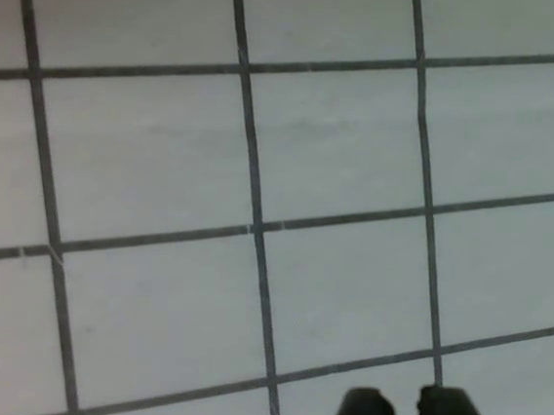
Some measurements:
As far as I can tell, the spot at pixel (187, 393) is 8.9 in from the camera.
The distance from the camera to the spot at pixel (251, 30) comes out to 8.8 in.
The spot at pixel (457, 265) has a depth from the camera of 9.6 in.
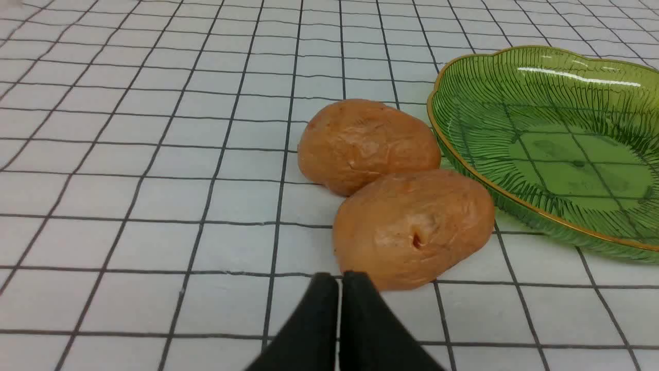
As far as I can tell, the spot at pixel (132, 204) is 11.6 in from the camera.
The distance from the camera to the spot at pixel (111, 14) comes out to 19.0 in.
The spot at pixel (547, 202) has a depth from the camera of 12.8 in.
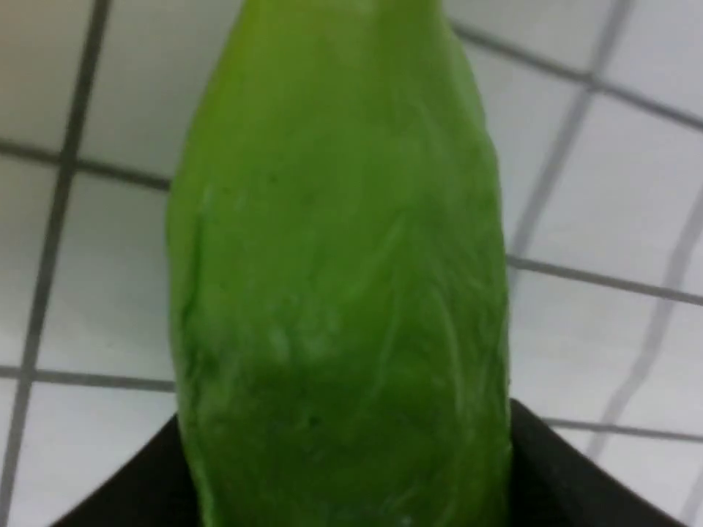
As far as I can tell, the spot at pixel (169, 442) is 3.7 in from the camera.
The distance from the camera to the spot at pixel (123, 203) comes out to 4.6 in.
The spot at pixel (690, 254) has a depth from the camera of 6.8 in.
